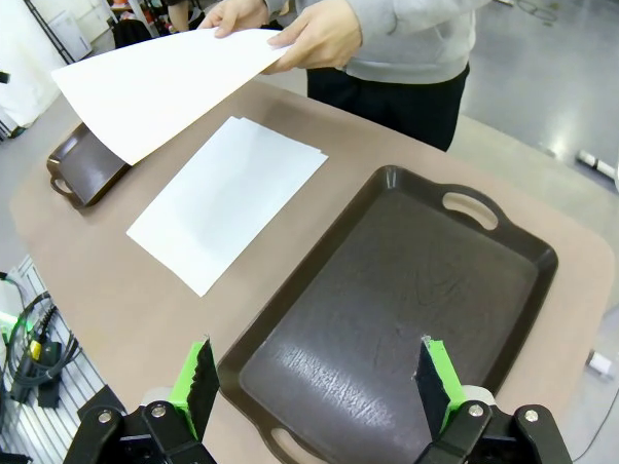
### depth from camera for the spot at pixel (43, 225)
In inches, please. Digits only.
26.1

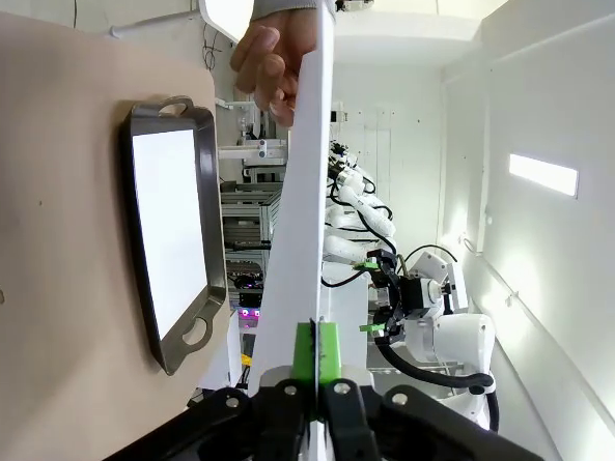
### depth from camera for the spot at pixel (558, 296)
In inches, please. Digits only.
86.8

